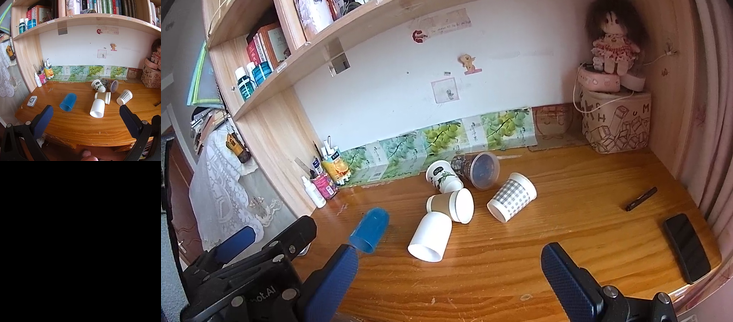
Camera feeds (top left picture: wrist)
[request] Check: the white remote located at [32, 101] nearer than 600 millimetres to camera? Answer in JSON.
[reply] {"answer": true}
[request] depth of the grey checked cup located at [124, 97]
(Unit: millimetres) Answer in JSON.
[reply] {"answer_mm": 386}
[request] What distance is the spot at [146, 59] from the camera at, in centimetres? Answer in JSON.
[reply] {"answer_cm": 47.2}
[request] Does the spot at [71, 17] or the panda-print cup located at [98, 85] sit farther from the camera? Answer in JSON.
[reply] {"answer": "panda-print cup located at [98, 85]"}
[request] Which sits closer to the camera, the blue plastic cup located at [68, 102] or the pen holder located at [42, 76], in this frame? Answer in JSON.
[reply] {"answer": "blue plastic cup"}
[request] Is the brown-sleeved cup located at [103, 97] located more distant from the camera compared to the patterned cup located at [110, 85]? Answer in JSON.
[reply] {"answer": false}
